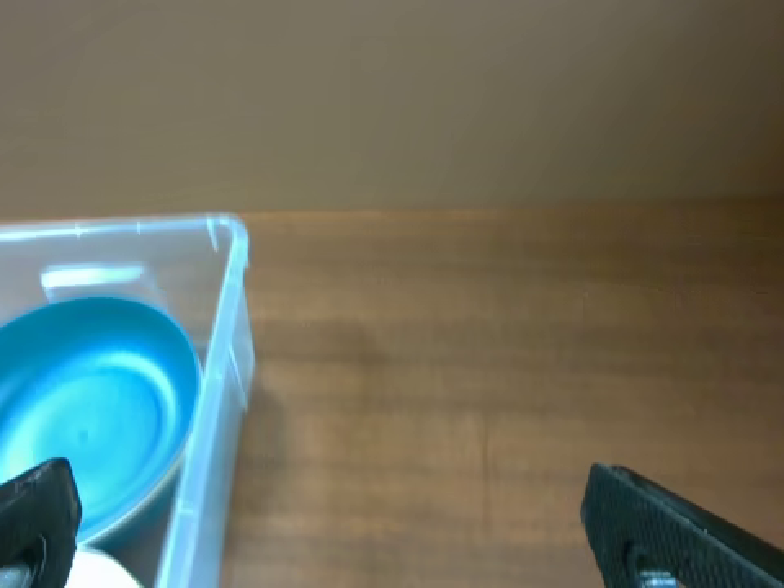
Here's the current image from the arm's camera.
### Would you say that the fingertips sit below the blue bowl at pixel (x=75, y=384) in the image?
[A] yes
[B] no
A

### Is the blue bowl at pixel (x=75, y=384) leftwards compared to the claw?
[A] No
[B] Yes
B

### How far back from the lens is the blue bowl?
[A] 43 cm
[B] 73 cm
A

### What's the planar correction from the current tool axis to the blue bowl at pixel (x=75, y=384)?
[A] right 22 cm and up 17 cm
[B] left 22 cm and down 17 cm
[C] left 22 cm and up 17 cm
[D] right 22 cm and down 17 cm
B

